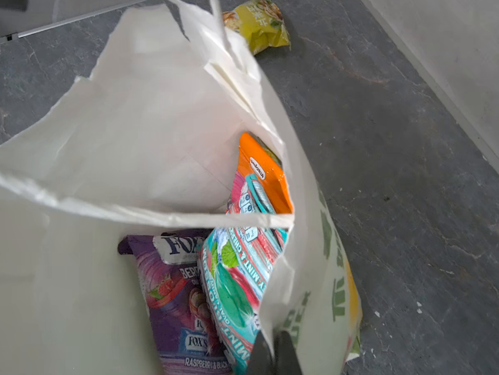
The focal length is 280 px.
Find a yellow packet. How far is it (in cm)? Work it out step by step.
Pixel: (261, 24)
Edges: (247, 1), (264, 50)
Apparent span = sqrt((264 - 247)**2 + (50 - 1)**2) = 52 px
Actual span ~ 7.9 cm
Distance from the camera = focal length * actual span / apparent span = 280 * 7.9 / 52 = 42.5 cm
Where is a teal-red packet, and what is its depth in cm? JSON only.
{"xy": [234, 278], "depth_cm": 20.6}
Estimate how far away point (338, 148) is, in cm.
41.3
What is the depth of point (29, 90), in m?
0.447
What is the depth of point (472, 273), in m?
0.351
